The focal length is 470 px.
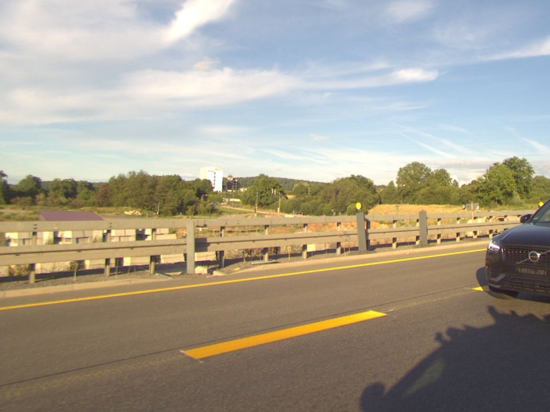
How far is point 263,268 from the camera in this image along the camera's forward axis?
10.7 m

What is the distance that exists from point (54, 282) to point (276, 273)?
4273 mm

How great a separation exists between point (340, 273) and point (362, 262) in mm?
1978

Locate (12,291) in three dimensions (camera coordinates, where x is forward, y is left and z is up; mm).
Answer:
(7802, 4186, -1323)

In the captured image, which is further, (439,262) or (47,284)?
(439,262)

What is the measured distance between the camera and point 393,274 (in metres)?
9.75

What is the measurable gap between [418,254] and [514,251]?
6701mm

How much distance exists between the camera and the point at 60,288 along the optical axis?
8210mm

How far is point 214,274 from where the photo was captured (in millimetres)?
10591

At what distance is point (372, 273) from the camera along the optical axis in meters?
9.94

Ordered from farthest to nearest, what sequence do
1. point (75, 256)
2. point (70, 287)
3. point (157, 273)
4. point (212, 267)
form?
point (212, 267), point (157, 273), point (75, 256), point (70, 287)

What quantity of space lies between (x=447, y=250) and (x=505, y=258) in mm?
8137

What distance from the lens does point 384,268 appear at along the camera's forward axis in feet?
35.3

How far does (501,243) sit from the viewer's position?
7.09m

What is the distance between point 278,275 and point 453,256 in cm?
591

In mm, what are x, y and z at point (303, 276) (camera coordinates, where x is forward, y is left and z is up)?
(9601, -597, -1384)

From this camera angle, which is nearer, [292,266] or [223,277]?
[223,277]

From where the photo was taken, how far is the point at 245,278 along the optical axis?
9.49 m

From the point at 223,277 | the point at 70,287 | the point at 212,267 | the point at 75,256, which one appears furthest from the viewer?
the point at 212,267

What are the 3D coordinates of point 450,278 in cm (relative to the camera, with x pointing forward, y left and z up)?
(918, -351, -140)

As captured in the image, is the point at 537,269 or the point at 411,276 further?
the point at 411,276

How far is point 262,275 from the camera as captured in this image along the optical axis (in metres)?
9.81

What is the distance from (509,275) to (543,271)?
46cm
